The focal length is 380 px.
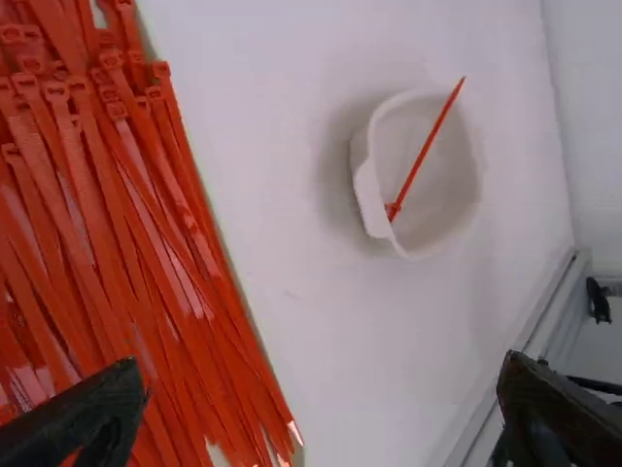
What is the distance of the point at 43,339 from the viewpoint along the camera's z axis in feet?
0.554

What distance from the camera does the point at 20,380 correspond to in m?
0.163

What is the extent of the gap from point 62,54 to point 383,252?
0.283 metres

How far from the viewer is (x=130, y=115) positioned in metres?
0.195

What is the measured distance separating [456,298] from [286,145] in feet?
0.988

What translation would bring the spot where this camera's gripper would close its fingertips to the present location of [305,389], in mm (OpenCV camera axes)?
(-11, 84, 198)

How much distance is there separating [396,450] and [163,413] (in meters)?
0.256

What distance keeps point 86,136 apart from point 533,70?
78.7cm

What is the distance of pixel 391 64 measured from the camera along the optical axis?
0.387 meters

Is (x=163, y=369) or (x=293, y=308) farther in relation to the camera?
(x=293, y=308)

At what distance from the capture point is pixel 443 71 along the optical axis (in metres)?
0.464

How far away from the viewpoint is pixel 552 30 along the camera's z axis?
2.548 feet

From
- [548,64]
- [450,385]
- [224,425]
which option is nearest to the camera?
[224,425]

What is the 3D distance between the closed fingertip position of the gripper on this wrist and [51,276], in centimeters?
14.7

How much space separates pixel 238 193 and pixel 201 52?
92 millimetres

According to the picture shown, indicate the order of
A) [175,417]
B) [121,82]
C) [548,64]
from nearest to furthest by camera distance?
[121,82], [175,417], [548,64]

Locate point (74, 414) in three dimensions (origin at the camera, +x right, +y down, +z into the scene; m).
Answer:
(-0.044, 0.032, 0.068)

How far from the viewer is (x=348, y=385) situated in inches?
12.89

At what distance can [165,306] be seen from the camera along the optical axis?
8.34 inches

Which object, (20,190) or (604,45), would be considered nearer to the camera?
(20,190)

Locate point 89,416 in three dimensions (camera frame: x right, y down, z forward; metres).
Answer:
(-0.044, 0.034, 0.072)

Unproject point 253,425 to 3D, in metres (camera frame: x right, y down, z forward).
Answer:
(-0.043, 0.123, 0.247)

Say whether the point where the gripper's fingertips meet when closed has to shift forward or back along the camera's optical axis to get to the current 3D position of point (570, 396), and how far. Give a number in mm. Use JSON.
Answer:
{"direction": "back", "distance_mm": 25}

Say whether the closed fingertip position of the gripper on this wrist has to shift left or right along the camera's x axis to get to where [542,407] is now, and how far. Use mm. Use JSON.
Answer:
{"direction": "right", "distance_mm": 44}

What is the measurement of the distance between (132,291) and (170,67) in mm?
134

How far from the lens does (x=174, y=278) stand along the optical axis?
21.5 cm
